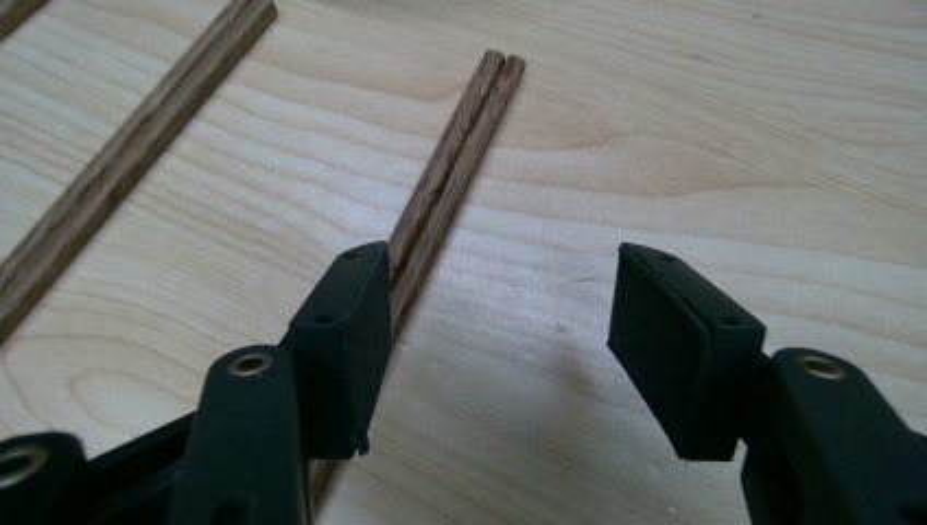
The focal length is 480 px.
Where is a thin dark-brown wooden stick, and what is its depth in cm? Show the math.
Location: (423, 224)
Opposite edges: (420, 181), (459, 200)
Apparent span = sqrt((459 - 420)^2 + (200 - 181)^2) = 43 px
Actual span: about 1.3 cm
Depth = focal length * actual span / apparent span = 480 * 1.3 / 43 = 14.5 cm
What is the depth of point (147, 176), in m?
0.14
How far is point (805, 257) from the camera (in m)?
0.13
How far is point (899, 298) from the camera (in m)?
0.13
